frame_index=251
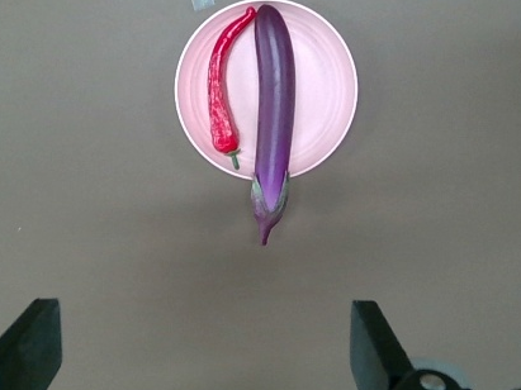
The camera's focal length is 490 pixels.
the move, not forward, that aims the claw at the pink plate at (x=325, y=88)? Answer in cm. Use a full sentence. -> Before approaching the pink plate at (x=325, y=88), the arm must first move 10.6cm to the right and 7.0cm up.
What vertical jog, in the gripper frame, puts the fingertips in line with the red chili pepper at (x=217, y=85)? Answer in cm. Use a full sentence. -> The up/down offset of the red chili pepper at (x=217, y=85) from the tool axis, in the gripper frame, is 7.3cm up.
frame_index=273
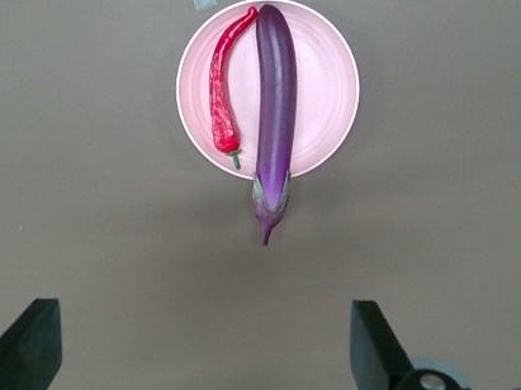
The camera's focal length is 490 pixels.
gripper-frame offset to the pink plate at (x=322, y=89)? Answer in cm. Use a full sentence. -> I can touch the pink plate at (x=322, y=89) with my fingertips by moving 10.3cm to the right, 6.9cm up and 39.1cm forward.
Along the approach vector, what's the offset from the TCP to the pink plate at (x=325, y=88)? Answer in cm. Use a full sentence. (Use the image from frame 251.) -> The axial distance from the jaws to the pink plate at (x=325, y=88) is 39.0cm.
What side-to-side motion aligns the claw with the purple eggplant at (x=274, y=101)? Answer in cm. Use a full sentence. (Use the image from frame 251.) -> The lateral offset of the purple eggplant at (x=274, y=101) from the gripper fingertips is 4.7cm to the right.
